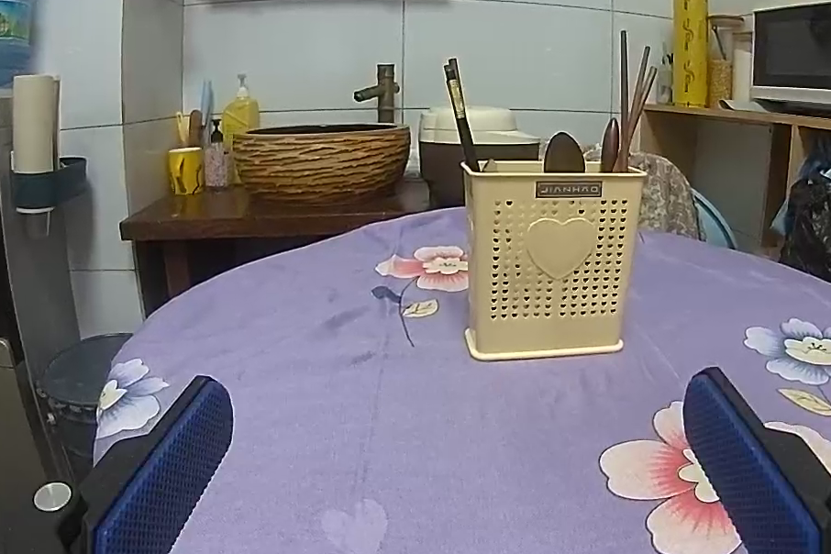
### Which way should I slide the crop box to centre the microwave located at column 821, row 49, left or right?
right

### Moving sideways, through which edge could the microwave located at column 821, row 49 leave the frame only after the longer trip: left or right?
left

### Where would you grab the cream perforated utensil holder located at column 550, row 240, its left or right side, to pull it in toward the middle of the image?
left

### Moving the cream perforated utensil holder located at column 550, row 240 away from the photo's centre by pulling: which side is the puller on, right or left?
right

